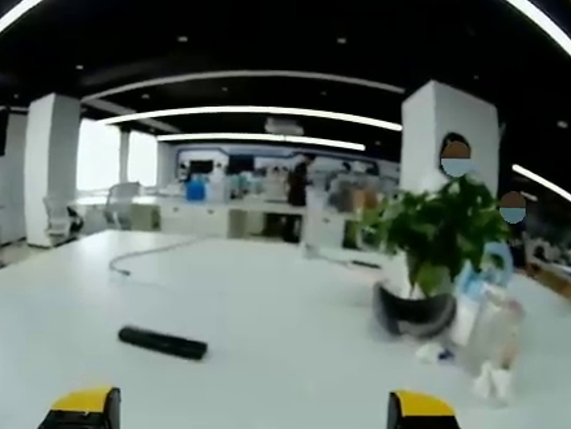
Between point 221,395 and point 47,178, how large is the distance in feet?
14.665

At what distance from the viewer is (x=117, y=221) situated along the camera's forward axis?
2478mm

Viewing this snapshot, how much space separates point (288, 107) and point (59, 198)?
438.8 cm

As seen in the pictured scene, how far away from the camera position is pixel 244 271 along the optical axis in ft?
2.493

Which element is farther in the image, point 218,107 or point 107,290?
point 218,107

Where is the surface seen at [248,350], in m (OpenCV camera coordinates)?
(-0.054, 0.206, 0.379)

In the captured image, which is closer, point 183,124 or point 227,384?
point 227,384

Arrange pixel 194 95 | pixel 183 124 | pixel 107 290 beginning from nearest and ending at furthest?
1. pixel 107 290
2. pixel 194 95
3. pixel 183 124

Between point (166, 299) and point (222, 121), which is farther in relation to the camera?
point (222, 121)

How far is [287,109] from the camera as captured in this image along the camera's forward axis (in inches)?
196.42

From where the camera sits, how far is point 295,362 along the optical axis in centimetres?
36.1

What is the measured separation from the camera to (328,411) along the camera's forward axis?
0.260m

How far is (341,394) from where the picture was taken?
0.292m

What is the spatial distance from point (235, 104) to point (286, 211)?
2.999 m

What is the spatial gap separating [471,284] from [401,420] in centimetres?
44.7

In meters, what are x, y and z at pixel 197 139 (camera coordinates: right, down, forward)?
(-1.799, -1.636, 5.493)

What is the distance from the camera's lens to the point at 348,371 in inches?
13.53

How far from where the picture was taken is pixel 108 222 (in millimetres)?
2620

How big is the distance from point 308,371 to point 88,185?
5.643 meters

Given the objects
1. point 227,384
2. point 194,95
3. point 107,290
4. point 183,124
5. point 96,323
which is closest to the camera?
point 227,384

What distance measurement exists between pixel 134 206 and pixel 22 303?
8.949ft

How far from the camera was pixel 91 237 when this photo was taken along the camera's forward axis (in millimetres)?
1027

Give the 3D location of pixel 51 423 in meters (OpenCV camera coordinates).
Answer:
(-0.073, 0.063, 0.043)
